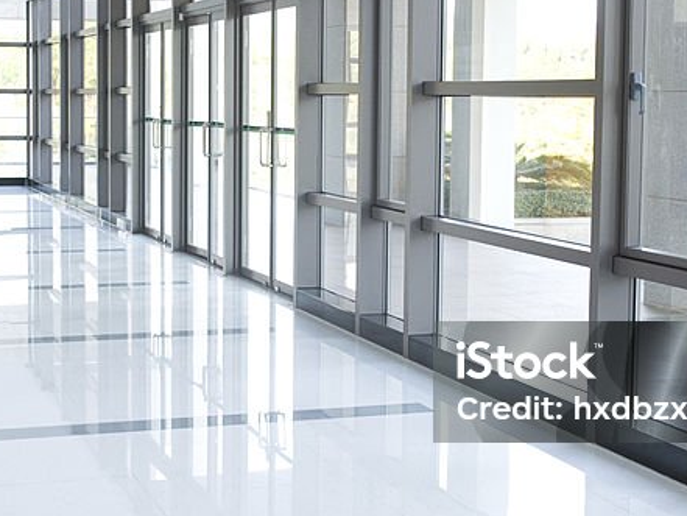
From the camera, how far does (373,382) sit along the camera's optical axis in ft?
26.8

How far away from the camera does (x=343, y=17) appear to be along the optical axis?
1041 centimetres

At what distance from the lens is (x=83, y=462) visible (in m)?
6.31

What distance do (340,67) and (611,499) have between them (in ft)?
17.3

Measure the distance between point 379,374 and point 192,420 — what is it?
162 cm

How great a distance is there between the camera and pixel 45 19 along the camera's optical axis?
961 inches

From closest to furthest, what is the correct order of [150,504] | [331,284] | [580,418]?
[150,504] → [580,418] → [331,284]

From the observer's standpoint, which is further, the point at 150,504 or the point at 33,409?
the point at 33,409

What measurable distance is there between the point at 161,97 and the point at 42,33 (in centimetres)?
968

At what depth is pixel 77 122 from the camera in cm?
2108

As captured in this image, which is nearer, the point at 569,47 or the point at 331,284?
the point at 569,47

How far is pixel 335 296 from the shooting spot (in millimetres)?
10652

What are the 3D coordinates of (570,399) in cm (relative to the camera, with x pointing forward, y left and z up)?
(727, -118, -73)

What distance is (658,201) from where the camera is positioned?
6.62m

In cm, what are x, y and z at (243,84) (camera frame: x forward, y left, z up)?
(1292, 94, 164)

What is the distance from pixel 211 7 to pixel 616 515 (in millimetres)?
8762

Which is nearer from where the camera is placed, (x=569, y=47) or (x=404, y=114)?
(x=569, y=47)

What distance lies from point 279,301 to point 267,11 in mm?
2704

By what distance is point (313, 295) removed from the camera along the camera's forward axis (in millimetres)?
10816

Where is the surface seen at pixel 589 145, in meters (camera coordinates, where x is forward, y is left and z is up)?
(7.28, -1.29, 0.59)

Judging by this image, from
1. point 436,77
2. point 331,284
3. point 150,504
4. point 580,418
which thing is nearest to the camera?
point 150,504

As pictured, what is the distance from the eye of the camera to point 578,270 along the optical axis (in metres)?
7.37

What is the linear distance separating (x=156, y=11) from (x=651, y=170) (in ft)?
33.0
